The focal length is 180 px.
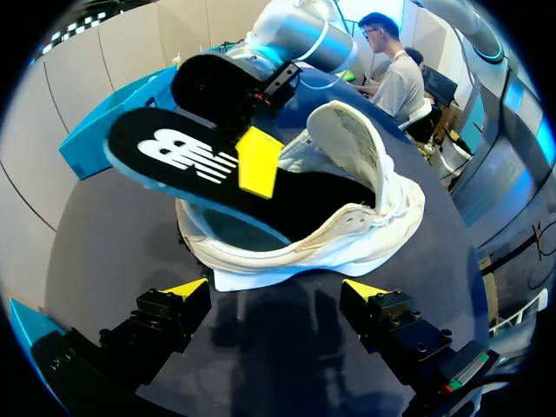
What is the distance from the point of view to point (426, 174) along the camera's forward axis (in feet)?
0.95

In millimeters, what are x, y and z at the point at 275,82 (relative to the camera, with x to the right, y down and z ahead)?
(-1, -110, 128)

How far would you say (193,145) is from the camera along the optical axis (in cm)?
8.7

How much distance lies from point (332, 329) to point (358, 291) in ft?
0.34

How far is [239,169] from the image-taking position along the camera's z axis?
10.2 cm

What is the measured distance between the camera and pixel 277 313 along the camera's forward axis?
0.17 metres

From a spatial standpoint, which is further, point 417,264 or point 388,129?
point 388,129

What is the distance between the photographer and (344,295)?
0.356 ft

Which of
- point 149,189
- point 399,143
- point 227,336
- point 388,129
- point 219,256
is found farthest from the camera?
point 388,129

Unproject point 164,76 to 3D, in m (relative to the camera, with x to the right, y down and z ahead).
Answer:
(-0.324, -0.396, 0.345)

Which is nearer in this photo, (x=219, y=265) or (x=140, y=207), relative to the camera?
(x=219, y=265)

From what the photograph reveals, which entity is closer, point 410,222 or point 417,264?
point 410,222

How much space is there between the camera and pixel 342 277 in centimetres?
19.1

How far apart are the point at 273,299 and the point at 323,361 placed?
0.299ft

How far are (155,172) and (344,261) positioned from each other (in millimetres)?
154

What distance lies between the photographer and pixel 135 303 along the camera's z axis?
0.535 ft

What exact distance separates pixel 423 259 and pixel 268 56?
1.194 feet

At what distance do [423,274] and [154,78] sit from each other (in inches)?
26.89

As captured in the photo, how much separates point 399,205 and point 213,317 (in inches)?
8.79

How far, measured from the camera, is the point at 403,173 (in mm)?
287

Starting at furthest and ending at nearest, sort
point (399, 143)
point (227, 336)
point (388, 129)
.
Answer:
point (388, 129), point (399, 143), point (227, 336)

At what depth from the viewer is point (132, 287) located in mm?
175

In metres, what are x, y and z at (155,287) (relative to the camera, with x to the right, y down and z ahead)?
(-0.150, 0.094, 0.179)
